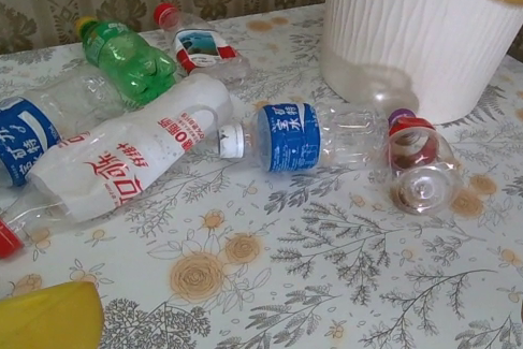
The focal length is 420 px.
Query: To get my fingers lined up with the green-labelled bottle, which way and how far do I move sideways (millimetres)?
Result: left by 168 mm
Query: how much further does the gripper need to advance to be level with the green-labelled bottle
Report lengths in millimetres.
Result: 352 mm
